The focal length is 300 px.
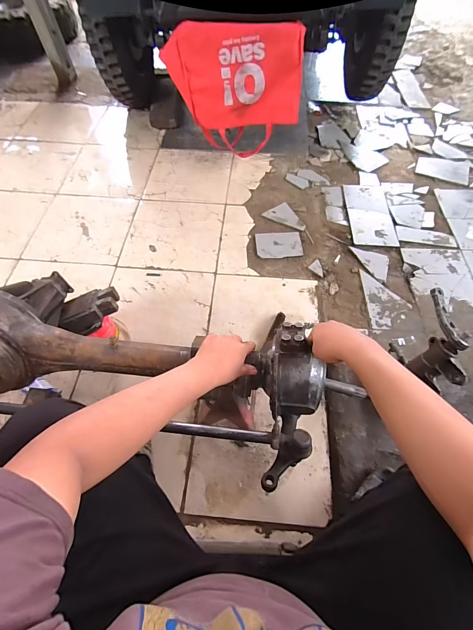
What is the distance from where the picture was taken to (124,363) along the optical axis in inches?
25.93

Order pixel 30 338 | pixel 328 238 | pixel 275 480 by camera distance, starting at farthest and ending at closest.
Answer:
1. pixel 328 238
2. pixel 30 338
3. pixel 275 480

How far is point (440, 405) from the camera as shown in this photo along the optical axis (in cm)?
37.2

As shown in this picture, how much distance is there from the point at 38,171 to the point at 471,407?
1891 millimetres

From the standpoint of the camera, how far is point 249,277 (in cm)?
116.2

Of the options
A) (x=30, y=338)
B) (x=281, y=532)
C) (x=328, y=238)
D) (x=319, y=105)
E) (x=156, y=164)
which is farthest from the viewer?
(x=319, y=105)

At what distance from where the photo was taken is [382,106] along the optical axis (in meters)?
1.623

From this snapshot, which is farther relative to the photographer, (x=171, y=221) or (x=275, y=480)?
(x=171, y=221)

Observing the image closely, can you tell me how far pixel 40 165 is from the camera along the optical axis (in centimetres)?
139.4

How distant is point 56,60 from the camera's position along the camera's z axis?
4.940 feet

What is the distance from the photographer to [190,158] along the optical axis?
144.9 centimetres

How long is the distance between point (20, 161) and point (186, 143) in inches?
30.25

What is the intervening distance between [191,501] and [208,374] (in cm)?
48.9

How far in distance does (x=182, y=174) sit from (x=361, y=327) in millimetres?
1039

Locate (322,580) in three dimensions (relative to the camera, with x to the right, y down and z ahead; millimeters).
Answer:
(126, 391, 444)

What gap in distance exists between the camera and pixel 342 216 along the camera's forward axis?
4.306 feet

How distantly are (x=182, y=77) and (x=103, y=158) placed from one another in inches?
23.46

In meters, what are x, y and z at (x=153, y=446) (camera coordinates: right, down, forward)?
(-0.232, 0.371, 0.849)

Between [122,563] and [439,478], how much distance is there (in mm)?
407

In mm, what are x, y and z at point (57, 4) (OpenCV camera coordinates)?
(-983, -1704, 1656)

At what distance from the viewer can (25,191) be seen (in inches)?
50.85

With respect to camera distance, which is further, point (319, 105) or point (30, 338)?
point (319, 105)

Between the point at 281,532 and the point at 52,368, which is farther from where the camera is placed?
the point at 281,532
